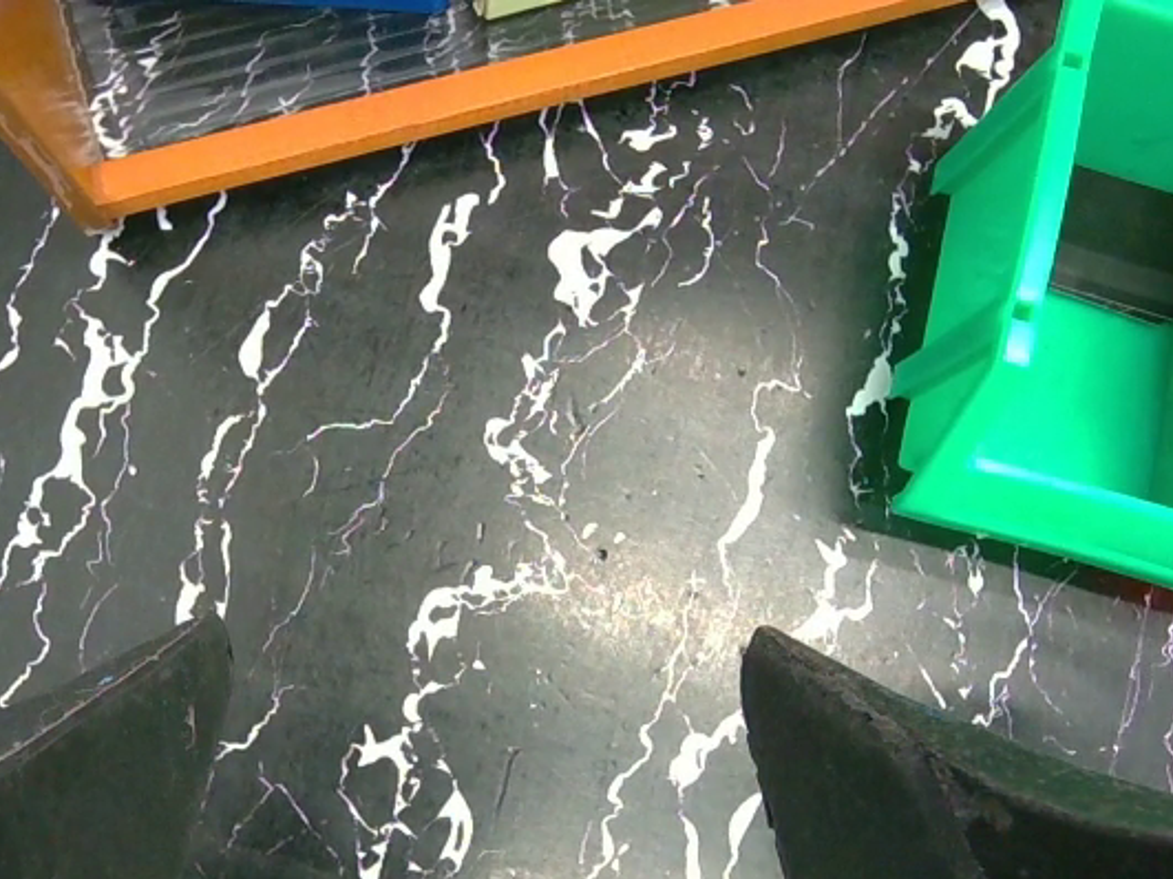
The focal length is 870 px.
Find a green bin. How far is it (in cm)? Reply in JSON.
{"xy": [1061, 418], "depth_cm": 33.8}
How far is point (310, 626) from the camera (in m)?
0.319
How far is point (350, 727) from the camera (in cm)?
31.4
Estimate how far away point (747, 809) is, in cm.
31.5
